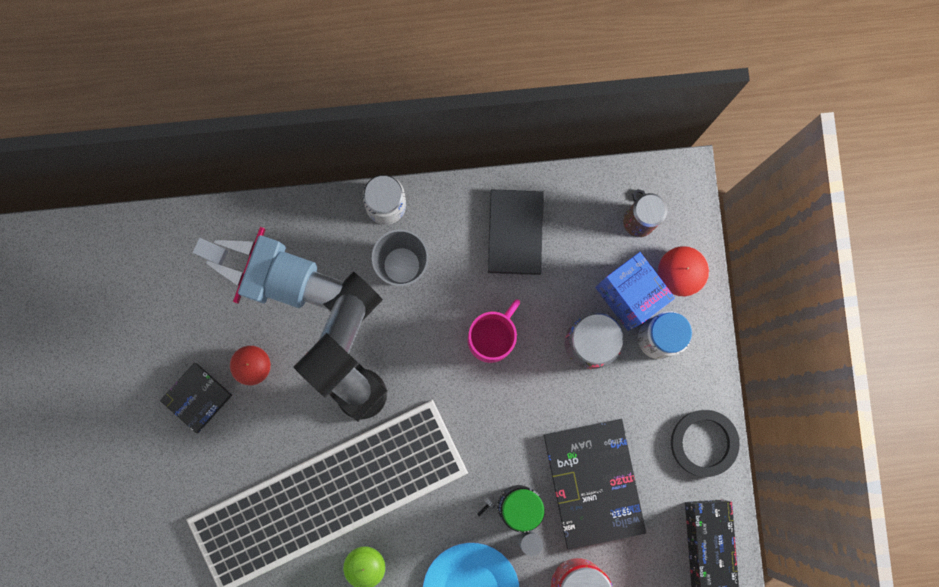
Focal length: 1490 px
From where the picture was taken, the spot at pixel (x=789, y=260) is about 2.62 m away.
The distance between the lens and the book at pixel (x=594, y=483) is 2.38 m.
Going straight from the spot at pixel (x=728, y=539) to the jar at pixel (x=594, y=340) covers 0.37 m.
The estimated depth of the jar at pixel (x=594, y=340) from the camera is 2.31 m.
